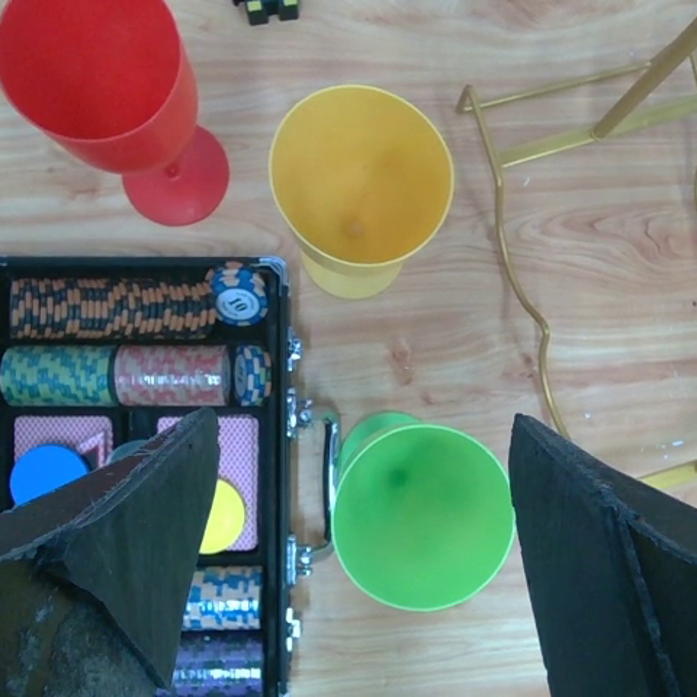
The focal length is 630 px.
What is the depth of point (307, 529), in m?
0.438
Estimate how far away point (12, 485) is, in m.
0.405
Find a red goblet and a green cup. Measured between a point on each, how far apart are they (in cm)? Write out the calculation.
Red goblet: at (96, 80), depth: about 33.4 cm
Green cup: at (421, 514), depth: about 34.6 cm
Gap in the image plane: about 29.3 cm
Depth gap = 34.6 - 33.4 = 1.2 cm
Straight-line distance = sqrt(gap in the image plane^2 + depth gap^2) = sqrt(29.3^2 + 1.2^2) = 29.3 cm
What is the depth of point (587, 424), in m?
0.451
